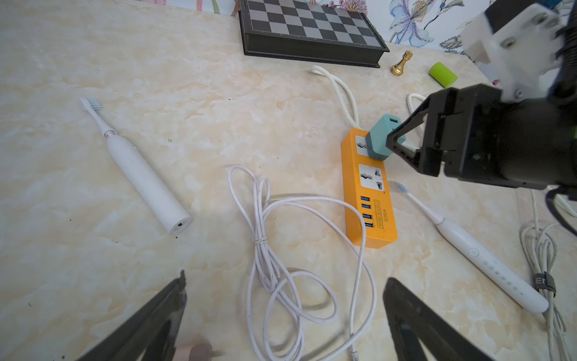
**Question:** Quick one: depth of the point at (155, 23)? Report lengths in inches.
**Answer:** Roughly 15.0 in from the viewpoint.

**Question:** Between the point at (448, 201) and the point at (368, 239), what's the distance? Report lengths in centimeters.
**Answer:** Somewhere around 18.7 cm.

